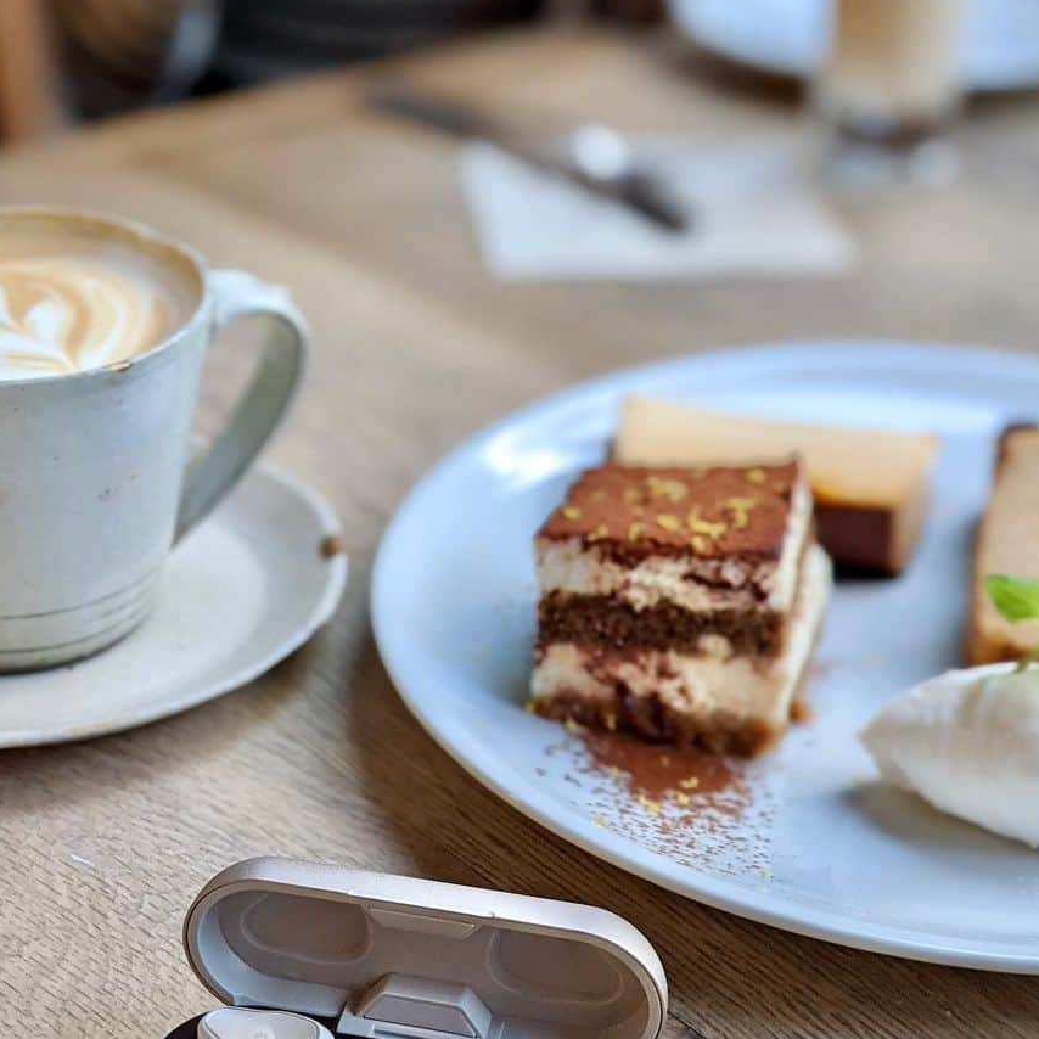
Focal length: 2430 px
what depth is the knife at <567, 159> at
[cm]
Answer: 72.8cm
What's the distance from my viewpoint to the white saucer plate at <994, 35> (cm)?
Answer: 82.8cm
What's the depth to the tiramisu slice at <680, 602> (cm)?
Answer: 46.5cm
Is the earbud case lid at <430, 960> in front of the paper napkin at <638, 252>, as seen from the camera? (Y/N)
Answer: Y
